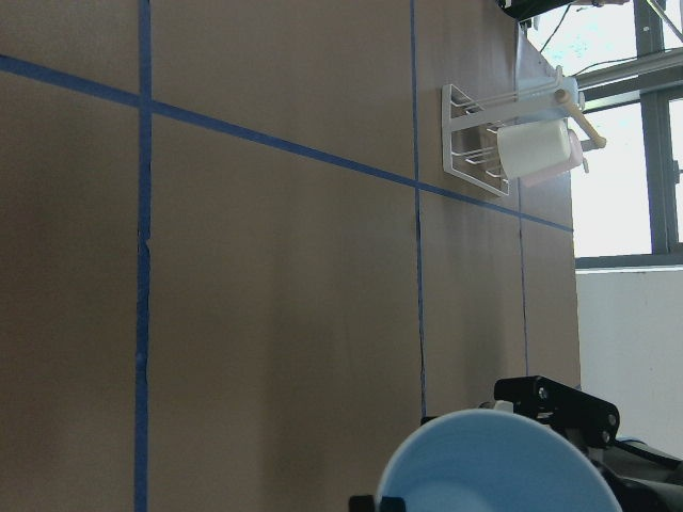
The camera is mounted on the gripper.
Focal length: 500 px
Looking at pixel (73,336) and pixel (184,376), the one further back is pixel (184,376).
The distance separating pixel (73,336) and pixel (184,376) is roughly 9 cm.
The distance from the camera to pixel (457,26) exceeds that to pixel (388,393) by 21 cm.
Looking through the camera, pixel (521,314) is about 96 cm away.
